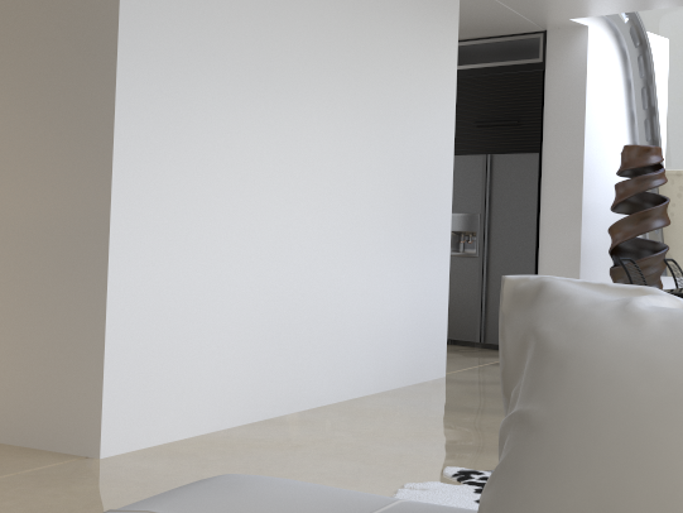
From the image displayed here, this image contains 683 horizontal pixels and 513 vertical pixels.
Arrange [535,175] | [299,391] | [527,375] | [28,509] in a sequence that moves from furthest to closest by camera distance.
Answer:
[535,175]
[299,391]
[28,509]
[527,375]

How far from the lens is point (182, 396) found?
522 cm

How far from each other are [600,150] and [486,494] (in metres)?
9.08

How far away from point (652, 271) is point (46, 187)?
18.5ft

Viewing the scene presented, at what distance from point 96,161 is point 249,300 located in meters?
1.28

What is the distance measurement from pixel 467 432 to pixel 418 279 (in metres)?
2.01

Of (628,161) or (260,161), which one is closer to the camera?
(260,161)

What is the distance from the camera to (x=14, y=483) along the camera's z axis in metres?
4.21

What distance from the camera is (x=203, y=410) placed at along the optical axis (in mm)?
5388

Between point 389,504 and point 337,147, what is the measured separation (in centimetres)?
459

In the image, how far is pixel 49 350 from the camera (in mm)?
4850

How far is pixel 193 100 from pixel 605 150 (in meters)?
5.67

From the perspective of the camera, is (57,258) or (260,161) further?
(260,161)

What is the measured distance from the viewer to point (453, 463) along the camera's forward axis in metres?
4.93

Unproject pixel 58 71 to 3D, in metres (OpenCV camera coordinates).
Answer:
(-1.23, -0.80, 4.84)

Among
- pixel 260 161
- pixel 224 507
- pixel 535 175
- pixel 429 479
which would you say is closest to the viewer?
pixel 224 507

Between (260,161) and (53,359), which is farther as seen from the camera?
(260,161)

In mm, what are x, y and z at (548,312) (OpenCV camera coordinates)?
(238, 64, 1290)

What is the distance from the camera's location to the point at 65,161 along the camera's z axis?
482cm

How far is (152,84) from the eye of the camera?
491cm

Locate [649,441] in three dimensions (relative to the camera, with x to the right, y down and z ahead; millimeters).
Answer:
(284, 170, 1037)

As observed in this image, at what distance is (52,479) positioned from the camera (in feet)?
14.1

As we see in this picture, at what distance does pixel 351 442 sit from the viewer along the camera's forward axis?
5.32 metres
